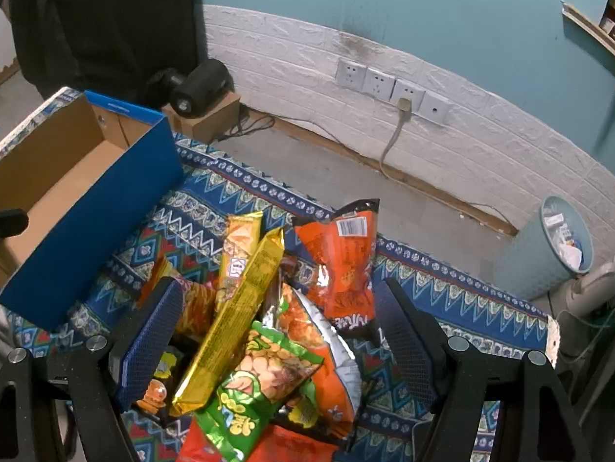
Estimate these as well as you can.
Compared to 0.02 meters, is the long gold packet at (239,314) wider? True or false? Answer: True.
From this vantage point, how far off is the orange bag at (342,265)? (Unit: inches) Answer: 11.4 inches.
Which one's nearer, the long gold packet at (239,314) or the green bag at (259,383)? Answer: The green bag sits closer.
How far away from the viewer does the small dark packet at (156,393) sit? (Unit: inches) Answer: It's 9.3 inches away.
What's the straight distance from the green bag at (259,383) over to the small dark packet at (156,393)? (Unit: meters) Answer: roughly 0.111 meters
